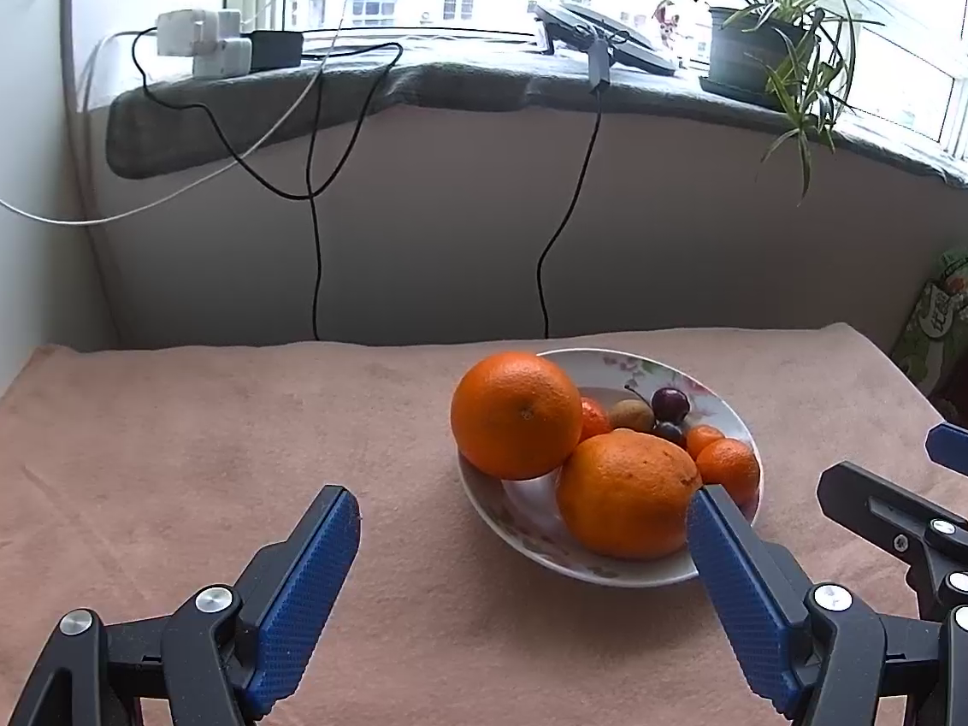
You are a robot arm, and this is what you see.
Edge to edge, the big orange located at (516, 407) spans 2.5 inches.
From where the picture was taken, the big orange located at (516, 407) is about 9.1 inches away.
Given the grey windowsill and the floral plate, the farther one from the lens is the grey windowsill.
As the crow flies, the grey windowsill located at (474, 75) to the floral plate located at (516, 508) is 14.6 inches.
